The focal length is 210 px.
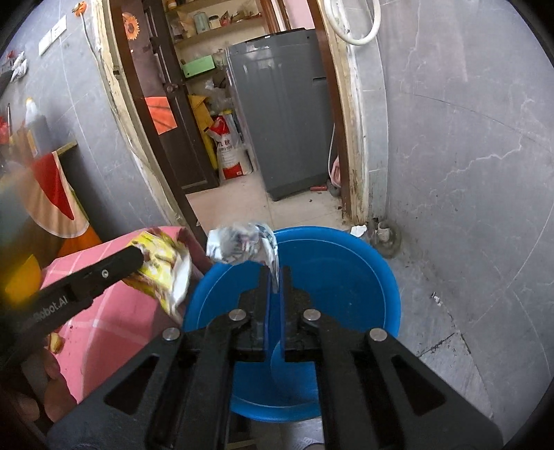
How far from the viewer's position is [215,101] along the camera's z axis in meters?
1.37

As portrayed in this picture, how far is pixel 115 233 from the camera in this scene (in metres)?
0.71

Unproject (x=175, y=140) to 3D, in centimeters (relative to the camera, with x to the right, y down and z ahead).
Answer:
(-68.4, -55.8, 130.0)

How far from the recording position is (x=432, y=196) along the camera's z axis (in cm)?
49.5

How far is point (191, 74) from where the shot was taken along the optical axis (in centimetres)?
127.2

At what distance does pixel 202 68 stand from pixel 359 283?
5.715ft

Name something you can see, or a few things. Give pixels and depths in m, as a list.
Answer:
- basin (346, 270): 0.297 m

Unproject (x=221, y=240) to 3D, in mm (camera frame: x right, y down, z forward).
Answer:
(-30, 12, 121)

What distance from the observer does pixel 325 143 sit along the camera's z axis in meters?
1.04

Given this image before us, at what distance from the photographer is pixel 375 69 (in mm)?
496

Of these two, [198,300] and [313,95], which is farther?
[313,95]

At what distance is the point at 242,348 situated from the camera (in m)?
0.07

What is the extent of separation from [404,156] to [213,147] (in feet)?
4.39

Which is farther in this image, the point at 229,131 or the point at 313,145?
the point at 229,131

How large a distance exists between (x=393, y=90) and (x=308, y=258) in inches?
23.24

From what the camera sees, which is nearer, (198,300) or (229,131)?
(198,300)

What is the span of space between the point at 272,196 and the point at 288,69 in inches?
26.93

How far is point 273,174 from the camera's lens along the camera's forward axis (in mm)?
1096
